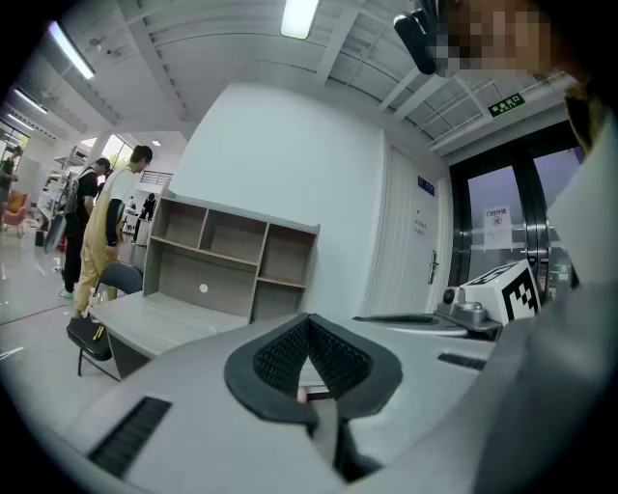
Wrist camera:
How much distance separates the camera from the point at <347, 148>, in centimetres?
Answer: I'd estimate 95.9 centimetres.
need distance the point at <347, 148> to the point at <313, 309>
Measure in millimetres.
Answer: Around 1171 millimetres.
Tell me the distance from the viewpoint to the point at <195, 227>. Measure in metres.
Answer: It's about 0.711 metres away.
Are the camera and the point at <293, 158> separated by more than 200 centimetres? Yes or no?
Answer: no
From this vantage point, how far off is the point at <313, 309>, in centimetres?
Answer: It's roughly 85.9 centimetres from the lens.
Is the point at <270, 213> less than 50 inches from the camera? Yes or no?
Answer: yes
